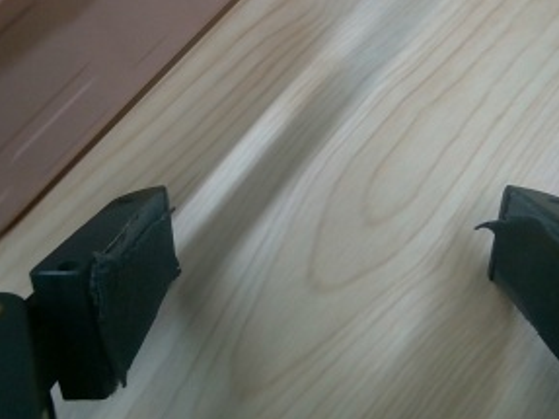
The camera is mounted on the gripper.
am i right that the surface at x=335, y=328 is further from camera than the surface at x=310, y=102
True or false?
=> False.
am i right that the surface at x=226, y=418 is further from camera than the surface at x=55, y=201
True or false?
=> False.
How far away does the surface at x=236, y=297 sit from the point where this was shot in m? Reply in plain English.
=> Somewhere near 0.105 m.
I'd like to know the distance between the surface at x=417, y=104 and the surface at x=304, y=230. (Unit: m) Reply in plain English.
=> Approximately 0.049 m.
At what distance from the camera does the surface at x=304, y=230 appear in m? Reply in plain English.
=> It's about 0.109 m away.
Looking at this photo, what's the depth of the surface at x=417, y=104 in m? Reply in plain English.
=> That's 0.118 m.
